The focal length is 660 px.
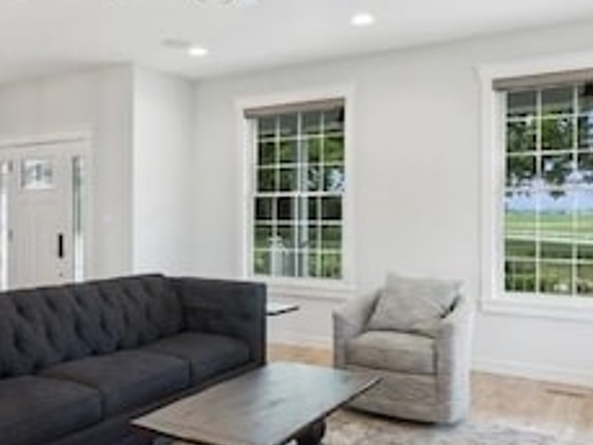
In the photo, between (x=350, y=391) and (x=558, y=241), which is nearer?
(x=350, y=391)

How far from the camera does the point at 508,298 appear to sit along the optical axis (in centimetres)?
506

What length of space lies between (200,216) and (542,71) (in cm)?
333

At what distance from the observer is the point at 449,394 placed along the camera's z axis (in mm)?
3740

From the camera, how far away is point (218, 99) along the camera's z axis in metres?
6.38

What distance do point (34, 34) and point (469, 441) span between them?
4.12 meters

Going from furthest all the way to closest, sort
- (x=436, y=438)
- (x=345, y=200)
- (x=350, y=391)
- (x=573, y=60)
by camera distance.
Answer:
1. (x=345, y=200)
2. (x=573, y=60)
3. (x=436, y=438)
4. (x=350, y=391)

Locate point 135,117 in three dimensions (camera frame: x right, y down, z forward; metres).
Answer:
(-1.48, -0.95, 5.84)

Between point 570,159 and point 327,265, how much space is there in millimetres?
2164

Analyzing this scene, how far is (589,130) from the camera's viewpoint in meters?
4.82

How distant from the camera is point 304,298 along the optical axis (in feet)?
19.7

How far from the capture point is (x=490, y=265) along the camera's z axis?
5096 millimetres

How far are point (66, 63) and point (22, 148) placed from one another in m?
1.31

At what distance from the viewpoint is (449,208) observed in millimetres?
5254

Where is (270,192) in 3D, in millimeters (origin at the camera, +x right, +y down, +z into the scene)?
(-278, -280, 6237)

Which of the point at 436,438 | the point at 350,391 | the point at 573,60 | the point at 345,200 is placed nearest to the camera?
the point at 350,391

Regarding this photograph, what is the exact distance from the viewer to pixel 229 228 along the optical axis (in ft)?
20.8

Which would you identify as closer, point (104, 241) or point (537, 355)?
point (537, 355)

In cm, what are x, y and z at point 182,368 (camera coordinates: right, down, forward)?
(-62, 78, 342)

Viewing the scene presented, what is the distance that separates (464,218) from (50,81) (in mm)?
4146

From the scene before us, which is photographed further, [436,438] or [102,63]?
[102,63]

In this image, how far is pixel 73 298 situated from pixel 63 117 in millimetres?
3241

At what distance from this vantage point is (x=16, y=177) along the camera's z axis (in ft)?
22.0
